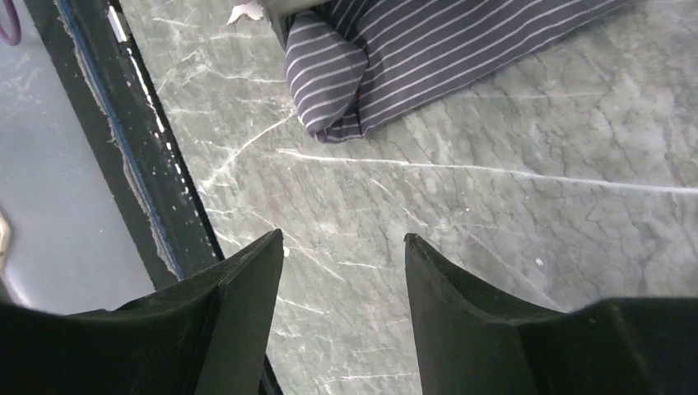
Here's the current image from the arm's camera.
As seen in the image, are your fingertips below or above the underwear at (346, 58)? below
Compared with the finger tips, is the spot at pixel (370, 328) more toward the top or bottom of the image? bottom
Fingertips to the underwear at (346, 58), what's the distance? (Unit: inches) 3.7
